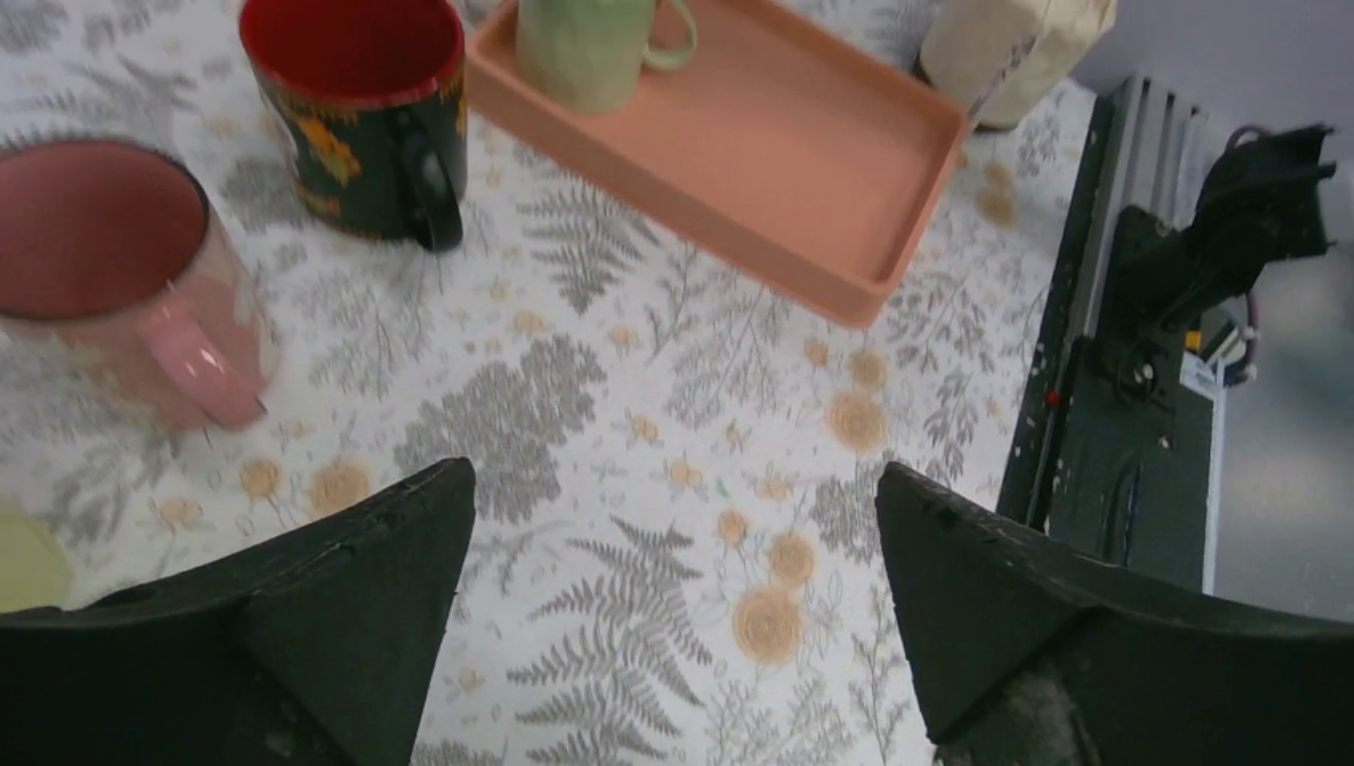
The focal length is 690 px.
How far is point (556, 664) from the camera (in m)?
0.34
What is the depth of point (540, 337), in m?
0.42
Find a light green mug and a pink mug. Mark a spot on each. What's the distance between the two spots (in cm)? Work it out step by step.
Light green mug: pixel (585, 51), depth ≈ 43.3 cm
Pink mug: pixel (152, 254), depth ≈ 32.2 cm
Offset in the image plane ≈ 24.2 cm
Depth offset = 43.3 - 32.2 = 11.1 cm
Straight-line distance = √(offset in the image plane² + depth offset²) = √(24.2² + 11.1²) = 26.6 cm
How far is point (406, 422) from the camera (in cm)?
37.6
